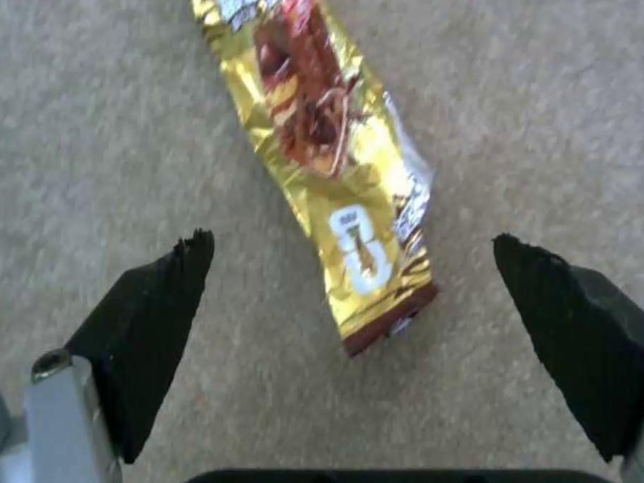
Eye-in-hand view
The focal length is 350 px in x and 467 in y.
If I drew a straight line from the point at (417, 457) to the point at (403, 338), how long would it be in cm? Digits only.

3.9

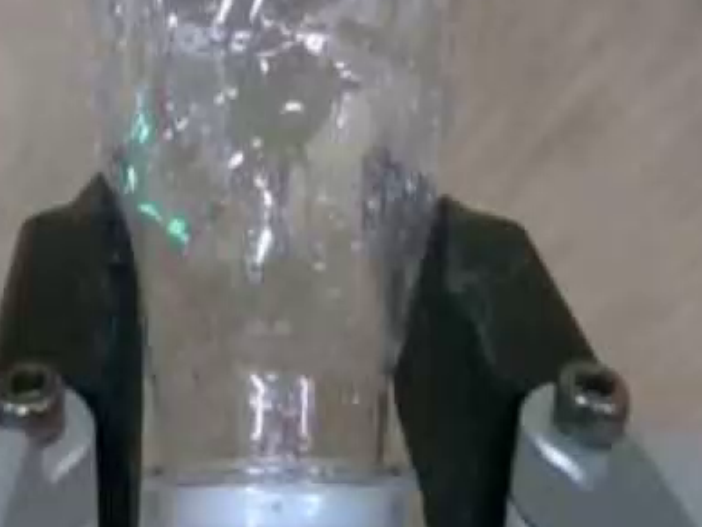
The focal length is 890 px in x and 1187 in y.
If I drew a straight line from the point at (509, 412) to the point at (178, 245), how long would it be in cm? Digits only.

3.9

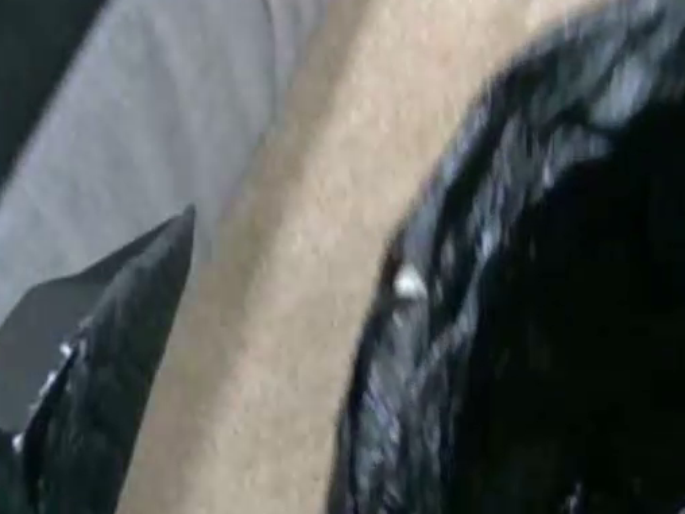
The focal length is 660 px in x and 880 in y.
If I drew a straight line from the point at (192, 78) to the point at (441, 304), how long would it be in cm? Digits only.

29.5

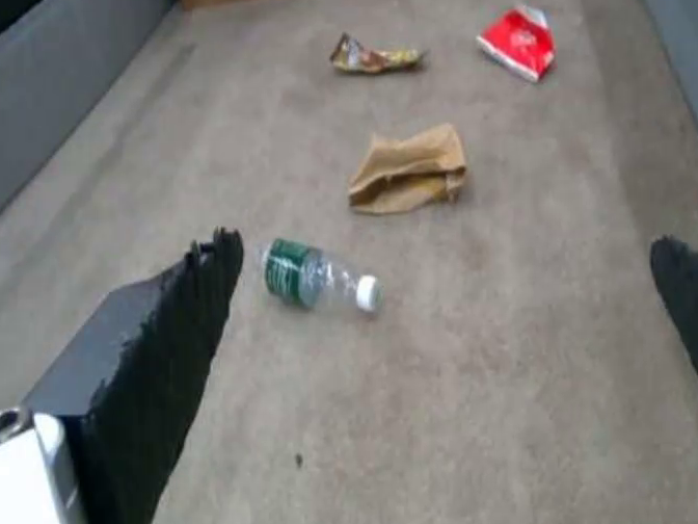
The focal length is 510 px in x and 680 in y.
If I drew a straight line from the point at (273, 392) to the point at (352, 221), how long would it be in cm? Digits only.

24.4

